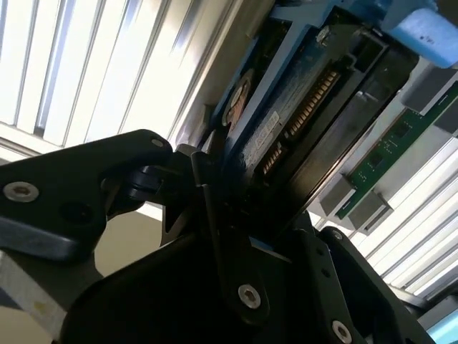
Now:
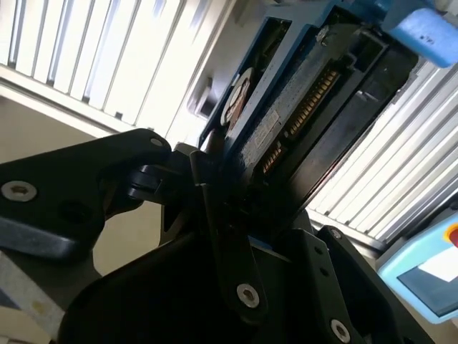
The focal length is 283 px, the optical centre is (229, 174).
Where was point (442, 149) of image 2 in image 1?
out of view
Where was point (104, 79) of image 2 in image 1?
[61, 105]
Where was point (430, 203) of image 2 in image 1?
out of view
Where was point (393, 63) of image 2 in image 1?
on the gripper
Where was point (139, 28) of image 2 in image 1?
[106, 36]
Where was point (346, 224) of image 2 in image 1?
hidden
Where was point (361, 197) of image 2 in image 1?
[400, 249]
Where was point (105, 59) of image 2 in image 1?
[61, 79]
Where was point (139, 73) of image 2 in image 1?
[110, 97]
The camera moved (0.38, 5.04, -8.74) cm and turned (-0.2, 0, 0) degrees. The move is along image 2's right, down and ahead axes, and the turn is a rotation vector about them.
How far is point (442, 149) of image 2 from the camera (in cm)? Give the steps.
Same point in image 1: out of view, so can't triangulate
Estimated depth ~ 37.0 cm
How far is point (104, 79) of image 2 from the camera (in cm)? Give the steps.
Same point in image 1: (61, 105)
Lens distortion: small
With the camera's turn undone = (61, 105) rotated by (0.2, 0, 0) degrees = (61, 104)
Shift in x = 61 - 104 = -43 px
Pixels from centre = 61 - 229 = -168 px
Depth = (focal length * move right - pixels from centre * move ahead) / shift = (283 * 0.38 - (-168) * (-8.74)) / (-43) = (107.54 - 1468.32) / (-43) = -1360.78 / (-43) = 31.6 cm
